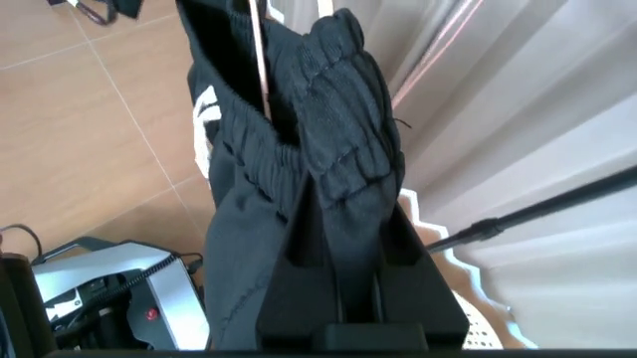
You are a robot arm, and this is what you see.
The point at (205, 205) to the point at (165, 296), how far, in cm?
44.8
The point at (480, 30) to the point at (58, 50), how far, in cm?
168.7
The point at (602, 44) to the point at (443, 125), how far, in cm?
46.5
From where this photo was taken, how far away is the point at (602, 44), in cm?
64.4
Which is farther from the spot the photo was taken from, the point at (130, 304) or the point at (58, 50)?
point at (58, 50)
How far is the point at (165, 296) from where the picture was taken, in cm?
93.4
Distance of the point at (480, 30) from the lens, in cm?
81.7
